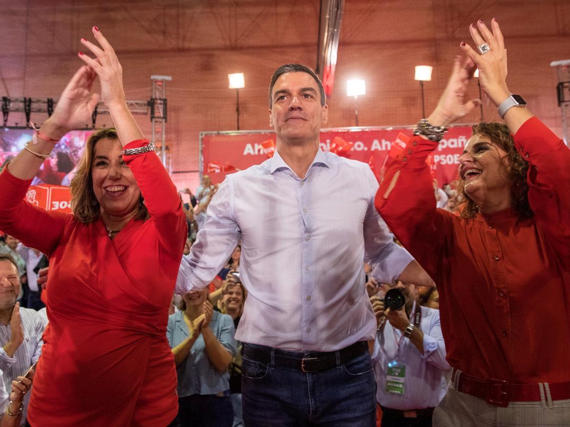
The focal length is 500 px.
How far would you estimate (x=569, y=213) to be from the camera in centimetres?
142

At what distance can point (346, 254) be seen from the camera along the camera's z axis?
1.72 meters

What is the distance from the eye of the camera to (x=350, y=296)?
5.64 ft

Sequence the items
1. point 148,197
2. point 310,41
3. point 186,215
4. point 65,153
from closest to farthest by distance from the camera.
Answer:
point 148,197, point 186,215, point 65,153, point 310,41

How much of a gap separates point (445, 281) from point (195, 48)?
10643 mm

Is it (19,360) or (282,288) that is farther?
(19,360)

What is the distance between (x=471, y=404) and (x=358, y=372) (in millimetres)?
357

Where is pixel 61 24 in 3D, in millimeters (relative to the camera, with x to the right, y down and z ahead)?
(-4977, -4205, 11049)

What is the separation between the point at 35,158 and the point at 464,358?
144cm

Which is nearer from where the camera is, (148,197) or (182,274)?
(148,197)

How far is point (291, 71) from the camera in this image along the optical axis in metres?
1.92

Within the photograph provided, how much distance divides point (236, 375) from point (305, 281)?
251cm

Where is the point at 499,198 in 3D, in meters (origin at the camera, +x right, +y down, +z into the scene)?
(0.71, -0.05, 1.65)

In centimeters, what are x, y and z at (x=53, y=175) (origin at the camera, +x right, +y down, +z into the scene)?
(-437, -72, 937)

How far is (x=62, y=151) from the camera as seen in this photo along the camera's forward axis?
934 cm

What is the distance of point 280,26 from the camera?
36.7 ft

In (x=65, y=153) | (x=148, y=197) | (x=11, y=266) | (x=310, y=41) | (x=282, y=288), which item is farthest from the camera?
(x=310, y=41)

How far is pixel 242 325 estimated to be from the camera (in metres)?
1.78

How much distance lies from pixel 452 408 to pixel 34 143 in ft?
4.96

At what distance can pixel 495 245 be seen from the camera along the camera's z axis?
5.19ft

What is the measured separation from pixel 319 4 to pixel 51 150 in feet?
35.2

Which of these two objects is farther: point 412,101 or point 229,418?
point 412,101

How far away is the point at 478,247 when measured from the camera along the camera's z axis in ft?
5.30
